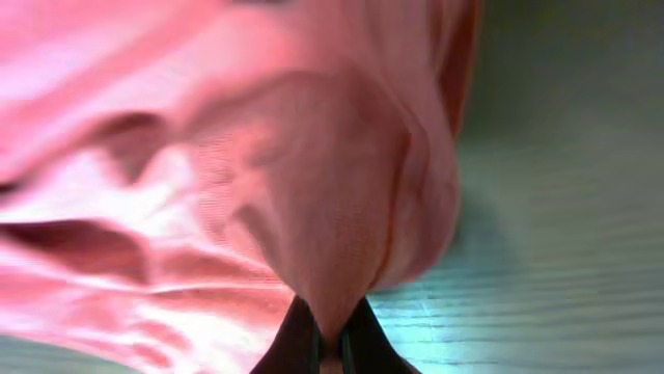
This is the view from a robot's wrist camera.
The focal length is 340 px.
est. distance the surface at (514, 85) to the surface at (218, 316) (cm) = 18.3
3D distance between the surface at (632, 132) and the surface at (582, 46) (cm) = 3.9
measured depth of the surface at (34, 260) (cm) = 19.5
